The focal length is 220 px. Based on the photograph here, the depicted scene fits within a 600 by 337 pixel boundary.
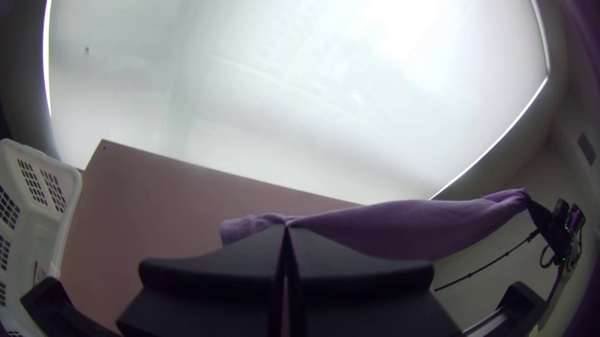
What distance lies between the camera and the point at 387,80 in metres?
0.513

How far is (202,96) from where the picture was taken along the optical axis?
500 mm

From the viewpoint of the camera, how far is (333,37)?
0.418 meters

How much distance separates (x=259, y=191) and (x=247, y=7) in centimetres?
44.9

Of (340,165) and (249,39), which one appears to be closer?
(249,39)

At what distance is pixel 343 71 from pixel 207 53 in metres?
0.334

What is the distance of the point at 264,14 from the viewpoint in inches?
14.42

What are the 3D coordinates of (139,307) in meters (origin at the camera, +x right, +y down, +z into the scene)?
(-0.032, 0.030, 0.032)

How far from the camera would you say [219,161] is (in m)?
0.681

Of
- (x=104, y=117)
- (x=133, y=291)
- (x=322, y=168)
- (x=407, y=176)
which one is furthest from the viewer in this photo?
(x=407, y=176)

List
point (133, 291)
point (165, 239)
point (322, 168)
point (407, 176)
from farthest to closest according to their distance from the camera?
point (407, 176)
point (322, 168)
point (165, 239)
point (133, 291)

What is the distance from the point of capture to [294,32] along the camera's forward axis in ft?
1.329

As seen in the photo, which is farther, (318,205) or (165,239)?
(318,205)

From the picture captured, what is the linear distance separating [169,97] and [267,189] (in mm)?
366

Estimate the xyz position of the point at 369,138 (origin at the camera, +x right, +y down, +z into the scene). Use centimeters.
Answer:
(28.3, -11.3, 67.6)

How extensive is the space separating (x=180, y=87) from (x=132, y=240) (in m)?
0.376

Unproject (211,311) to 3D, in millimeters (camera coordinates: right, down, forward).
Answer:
(-15, 29, 36)

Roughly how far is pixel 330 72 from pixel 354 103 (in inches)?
4.92

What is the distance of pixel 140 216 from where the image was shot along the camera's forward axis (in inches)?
14.19

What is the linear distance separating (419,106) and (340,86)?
11.83 inches

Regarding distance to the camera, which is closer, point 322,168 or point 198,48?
point 198,48

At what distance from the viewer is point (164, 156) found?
1.553ft

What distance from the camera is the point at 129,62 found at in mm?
380
